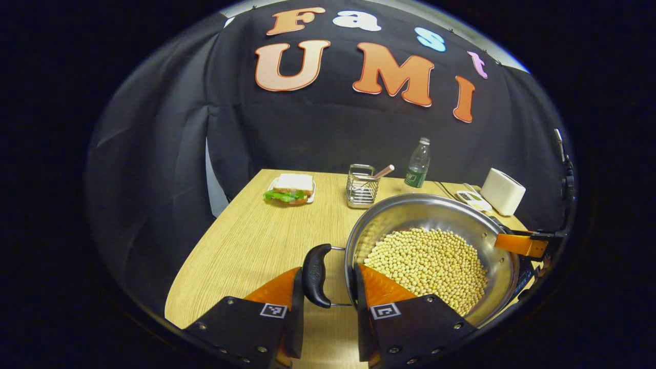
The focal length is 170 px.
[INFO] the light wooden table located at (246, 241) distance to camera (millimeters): 299
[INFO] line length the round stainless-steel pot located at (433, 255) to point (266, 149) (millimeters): 772
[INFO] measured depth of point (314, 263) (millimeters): 120
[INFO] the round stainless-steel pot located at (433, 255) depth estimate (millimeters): 193
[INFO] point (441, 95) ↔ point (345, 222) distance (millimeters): 818
